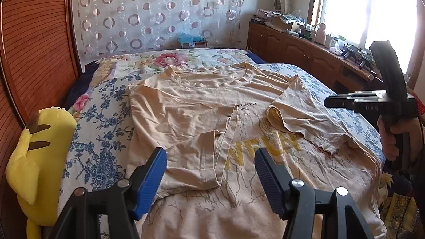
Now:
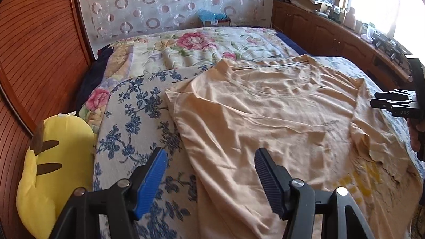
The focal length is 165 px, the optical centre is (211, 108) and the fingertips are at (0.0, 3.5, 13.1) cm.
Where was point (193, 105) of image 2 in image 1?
[143, 92]
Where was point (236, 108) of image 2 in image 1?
[169, 93]
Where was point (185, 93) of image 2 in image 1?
[139, 85]
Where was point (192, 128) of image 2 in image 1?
[137, 102]
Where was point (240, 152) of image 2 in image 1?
[164, 116]
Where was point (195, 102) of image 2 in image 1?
[143, 89]
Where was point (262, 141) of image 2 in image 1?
[180, 110]
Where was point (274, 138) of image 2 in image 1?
[190, 109]
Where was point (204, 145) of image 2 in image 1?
[142, 110]
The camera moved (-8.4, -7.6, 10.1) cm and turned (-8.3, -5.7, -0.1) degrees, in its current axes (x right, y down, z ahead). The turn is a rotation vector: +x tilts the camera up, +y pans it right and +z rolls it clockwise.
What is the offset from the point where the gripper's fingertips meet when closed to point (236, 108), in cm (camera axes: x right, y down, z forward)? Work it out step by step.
In image 1: (169, 93)
Lens distortion: small
With the camera's turn undone = (169, 93) rotated by (8.3, 5.7, 0.1) degrees = (185, 69)
Disparity in x = 185 − 236 = -51 px
Pixels from centre = 185 − 211 = -26 px
Depth = (focal length × move right − pixels from centre × move ahead) ÷ disparity = (165 × (-8.4) − (-26) × 10.1) ÷ (-51) = (-1386 − (-262.6)) ÷ (-51) = -1123.4 ÷ (-51) = 22.0 cm
Right of the camera = (x − centre x) × depth ÷ focal length = (236 − 211) × 22.0 ÷ 165 = 3.3 cm
Down from the camera = (y − centre y) × depth ÷ focal length = (108 − 108) × 22.0 ÷ 165 = 0.0 cm
Offset = (right, down, depth) − fingertips = (3.3, 0.0, 22.0) − (0.0, 3.5, 13.1) = (3.3, -3.5, 8.9) cm
Between the fingers? no
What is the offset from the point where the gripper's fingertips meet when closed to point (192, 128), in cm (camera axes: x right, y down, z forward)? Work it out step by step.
In image 1: (137, 102)
Lens distortion: small
With the camera's turn undone = (137, 102) rotated by (8.3, 5.7, 0.1) degrees = (155, 78)
Disparity in y = 78 − 128 = -50 px
Pixels from centre = 78 − 108 = -30 px
Depth = (focal length × move down − pixels from centre × move ahead) ÷ disparity = (165 × (-7.6) − (-30) × 10.1) ÷ (-50) = (-1254 − (-303)) ÷ (-50) = -951 ÷ (-50) = 19.0 cm
Right of the camera = (x − centre x) × depth ÷ focal length = (192 − 211) × 19.0 ÷ 165 = -2.2 cm
Down from the camera = (y − centre y) × depth ÷ focal length = (128 − 108) × 19.0 ÷ 165 = 2.3 cm
Offset = (right, down, depth) − fingertips = (-2.2, 2.3, 19.0) − (0.0, 3.5, 13.1) = (-2.2, -1.2, 5.9) cm
Between the fingers? no
